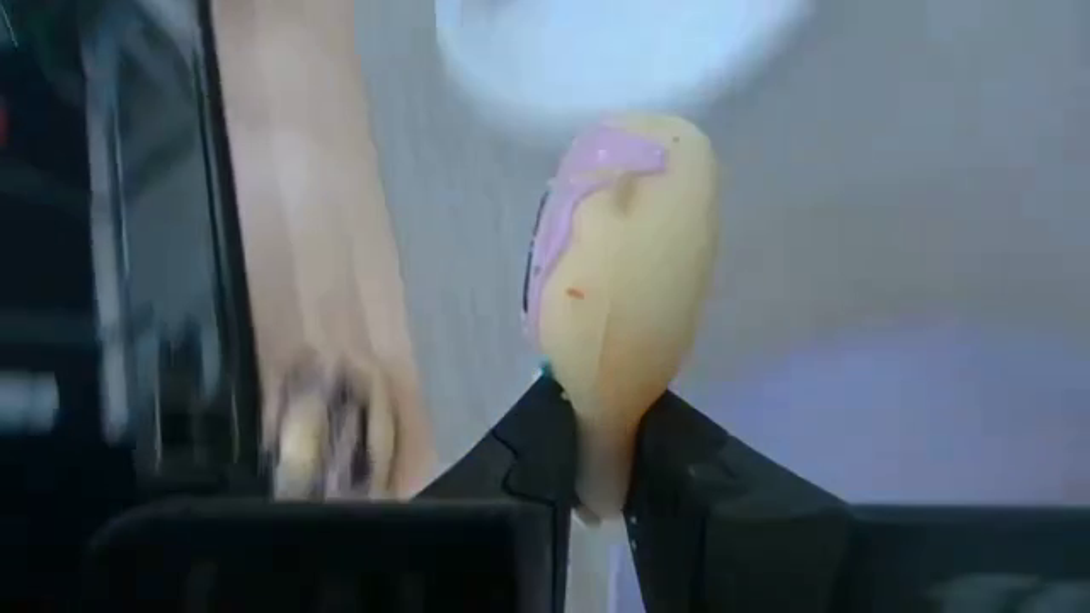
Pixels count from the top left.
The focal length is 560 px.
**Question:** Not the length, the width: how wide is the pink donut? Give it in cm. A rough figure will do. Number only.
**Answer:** 3

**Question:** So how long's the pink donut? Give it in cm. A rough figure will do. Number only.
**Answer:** 5

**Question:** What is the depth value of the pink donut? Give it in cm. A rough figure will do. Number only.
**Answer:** 8

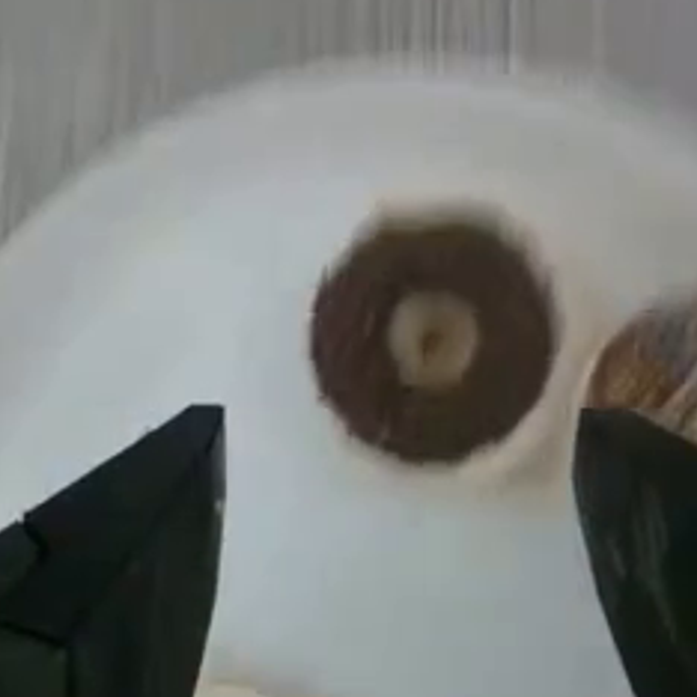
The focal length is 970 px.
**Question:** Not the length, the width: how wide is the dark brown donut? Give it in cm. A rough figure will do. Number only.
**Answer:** 4

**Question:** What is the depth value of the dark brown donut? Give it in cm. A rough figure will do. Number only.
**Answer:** 17

